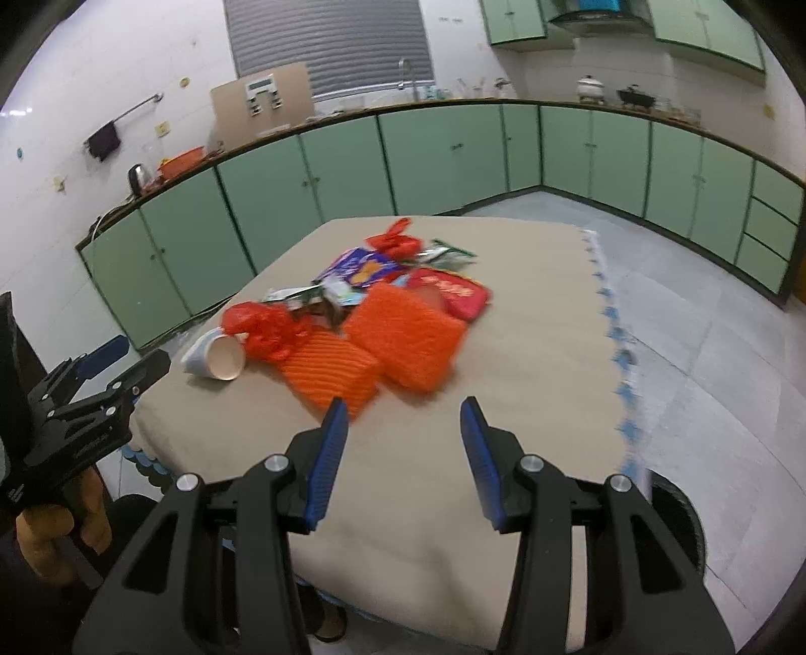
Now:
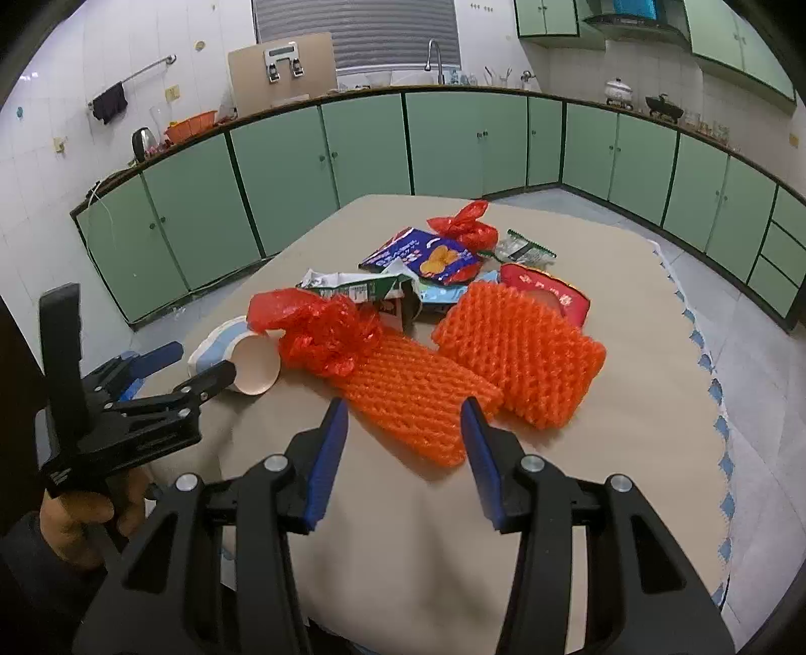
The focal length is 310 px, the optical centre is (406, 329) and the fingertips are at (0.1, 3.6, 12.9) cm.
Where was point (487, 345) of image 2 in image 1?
[375, 330]
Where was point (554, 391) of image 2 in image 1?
[418, 360]
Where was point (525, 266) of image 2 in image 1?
[434, 268]
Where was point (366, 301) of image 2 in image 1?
[302, 307]
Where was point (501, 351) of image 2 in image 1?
[384, 334]
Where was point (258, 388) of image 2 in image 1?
[230, 375]
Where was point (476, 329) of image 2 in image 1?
[369, 319]
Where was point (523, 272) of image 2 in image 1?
[430, 274]
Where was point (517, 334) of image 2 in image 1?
[394, 320]
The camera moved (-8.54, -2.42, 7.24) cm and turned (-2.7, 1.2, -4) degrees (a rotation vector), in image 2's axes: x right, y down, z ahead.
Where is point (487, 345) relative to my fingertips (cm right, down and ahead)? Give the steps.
Same point in image 1: (375, 330)
Lens distortion: small
Corrected for the turn = (375, 330) rotated by (2.7, -1.2, 4) degrees = (369, 313)
Parallax in x = 369 - 487 = -118 px
Pixels from centre = 369 - 406 = -37 px
Depth = (focal length * move right - pixels from centre * move ahead) / parallax = (310 * (-8.54) - (-37) * 7.24) / (-118) = (-2647.4 - (-267.88)) / (-118) = -2379.52 / (-118) = 20.2 cm
Right of the camera = (x - centre x) * depth / focal length = (487 - 406) * 20.2 / 310 = 5.3 cm
Down from the camera = (y - centre y) * depth / focal length = (345 - 329) * 20.2 / 310 = 1.0 cm
Offset = (right, down, depth) - fingertips = (5.3, 1.0, 20.2) - (0.1, 3.6, 12.9) = (5.2, -2.6, 7.3) cm
Between the fingers? no
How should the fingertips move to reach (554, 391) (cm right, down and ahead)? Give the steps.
Same point in image 1: (418, 360)
Lens distortion: too large to triangulate
Depth by eye ~ 16.8 cm
Right of the camera ~ 8.9 cm
Down from the camera ~ 3.7 cm
Offset = (right, down, depth) - fingertips = (8.9, 3.7, 16.8) - (0.1, 3.6, 12.9) = (8.8, 0.1, 3.9) cm
Between the fingers? no
